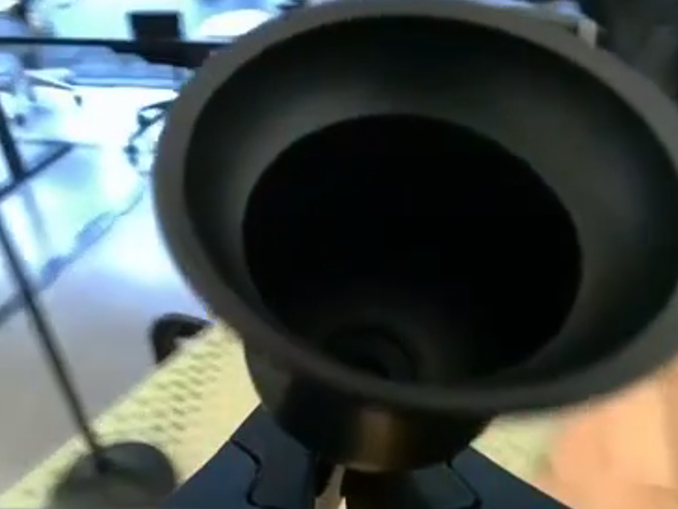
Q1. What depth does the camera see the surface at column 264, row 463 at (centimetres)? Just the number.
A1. 6.7

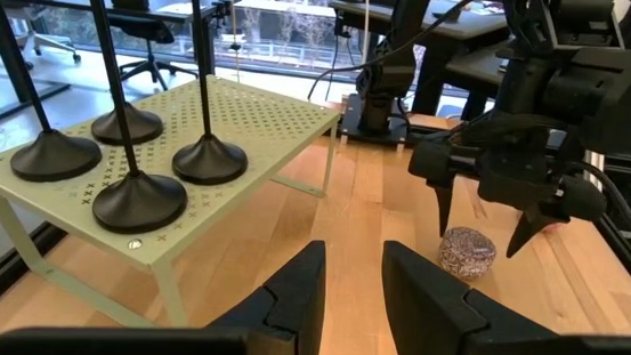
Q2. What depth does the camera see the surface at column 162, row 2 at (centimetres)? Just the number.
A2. 196.7

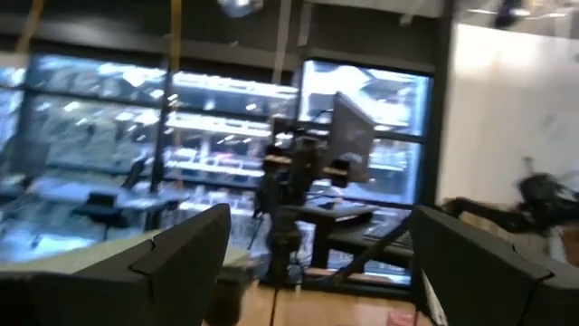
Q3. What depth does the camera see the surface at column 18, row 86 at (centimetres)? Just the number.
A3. 343.4

